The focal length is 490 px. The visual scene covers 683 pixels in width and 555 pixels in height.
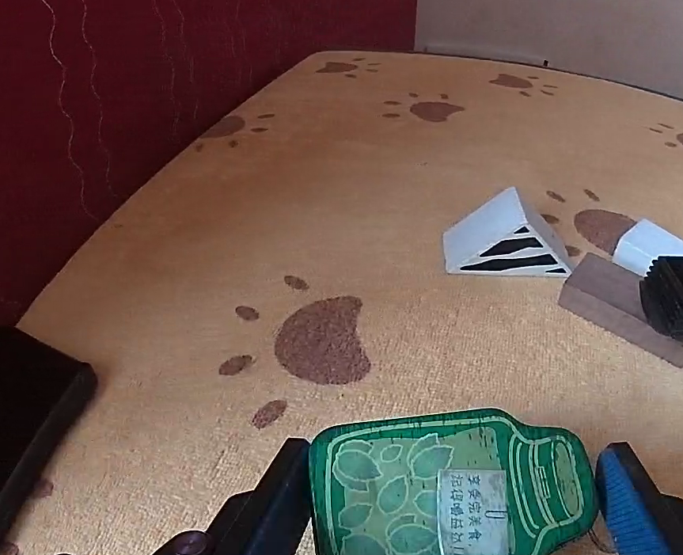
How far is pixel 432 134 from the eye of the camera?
0.32 meters

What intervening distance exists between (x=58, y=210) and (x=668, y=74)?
1.70 meters

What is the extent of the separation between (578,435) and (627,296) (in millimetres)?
64

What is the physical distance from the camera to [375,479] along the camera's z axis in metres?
0.10

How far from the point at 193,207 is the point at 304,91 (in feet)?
0.60

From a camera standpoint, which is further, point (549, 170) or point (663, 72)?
point (663, 72)

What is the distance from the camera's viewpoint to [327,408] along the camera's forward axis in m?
0.16

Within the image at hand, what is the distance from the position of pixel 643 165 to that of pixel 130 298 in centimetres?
31.8

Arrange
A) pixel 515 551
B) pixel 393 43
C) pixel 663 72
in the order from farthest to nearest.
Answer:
pixel 663 72 > pixel 393 43 > pixel 515 551

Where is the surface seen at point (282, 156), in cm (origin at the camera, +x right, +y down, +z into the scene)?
(-3.9, -7.6, 30.1)

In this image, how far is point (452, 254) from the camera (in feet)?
0.69

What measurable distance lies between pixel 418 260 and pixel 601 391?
97 millimetres

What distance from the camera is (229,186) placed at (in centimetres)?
27.8

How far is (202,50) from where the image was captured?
0.34m

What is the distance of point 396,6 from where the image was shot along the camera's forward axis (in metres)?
1.05

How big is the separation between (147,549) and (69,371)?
77mm

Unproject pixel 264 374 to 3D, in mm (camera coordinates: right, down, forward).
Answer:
(-28, 34, 172)

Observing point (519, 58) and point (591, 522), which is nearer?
point (591, 522)

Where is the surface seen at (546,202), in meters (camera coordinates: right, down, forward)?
(0.109, -0.043, 0.246)

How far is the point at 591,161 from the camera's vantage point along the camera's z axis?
28.3 cm

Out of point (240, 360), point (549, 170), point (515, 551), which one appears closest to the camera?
point (515, 551)

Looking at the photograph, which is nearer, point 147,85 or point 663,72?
point 147,85

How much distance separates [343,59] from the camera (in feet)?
1.55
